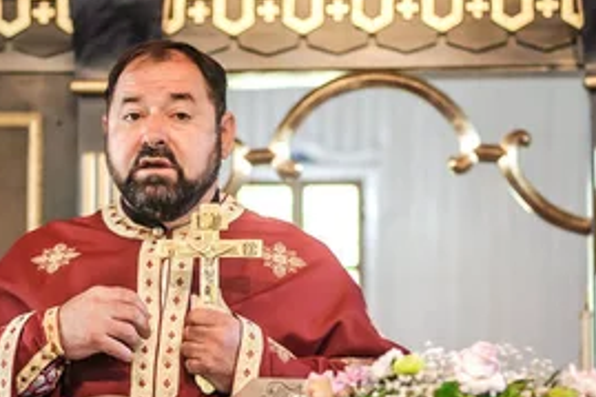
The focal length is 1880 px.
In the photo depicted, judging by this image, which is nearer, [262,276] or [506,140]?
[262,276]

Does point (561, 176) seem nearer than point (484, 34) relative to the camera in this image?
No

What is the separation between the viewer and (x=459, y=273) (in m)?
11.9

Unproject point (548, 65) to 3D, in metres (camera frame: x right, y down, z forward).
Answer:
(0.98, -0.52, 7.46)

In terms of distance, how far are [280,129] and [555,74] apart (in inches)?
43.7

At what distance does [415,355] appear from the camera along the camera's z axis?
131 inches

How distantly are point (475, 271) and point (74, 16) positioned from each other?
5.11 meters

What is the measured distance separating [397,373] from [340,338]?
1.22 m

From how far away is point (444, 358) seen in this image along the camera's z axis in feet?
11.0

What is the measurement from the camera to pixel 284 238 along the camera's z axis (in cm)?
470

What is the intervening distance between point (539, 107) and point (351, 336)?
289 inches

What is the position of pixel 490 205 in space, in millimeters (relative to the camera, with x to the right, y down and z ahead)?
(1211, 44, 11943)

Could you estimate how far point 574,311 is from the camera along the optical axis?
38.5ft

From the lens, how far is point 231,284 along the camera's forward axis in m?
4.58

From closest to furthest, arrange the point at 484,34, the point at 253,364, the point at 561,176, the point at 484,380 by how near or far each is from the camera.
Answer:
1. the point at 484,380
2. the point at 253,364
3. the point at 484,34
4. the point at 561,176

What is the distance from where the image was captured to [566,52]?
7443 mm

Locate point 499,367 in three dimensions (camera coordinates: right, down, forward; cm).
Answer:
(36, 30, 334)

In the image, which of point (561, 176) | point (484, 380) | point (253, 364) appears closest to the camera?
point (484, 380)

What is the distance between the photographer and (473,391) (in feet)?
10.6

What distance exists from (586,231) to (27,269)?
3.26 m

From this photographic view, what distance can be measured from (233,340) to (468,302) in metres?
7.88

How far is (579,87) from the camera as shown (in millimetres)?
12101

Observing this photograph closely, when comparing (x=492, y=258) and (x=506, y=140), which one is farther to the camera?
(x=492, y=258)
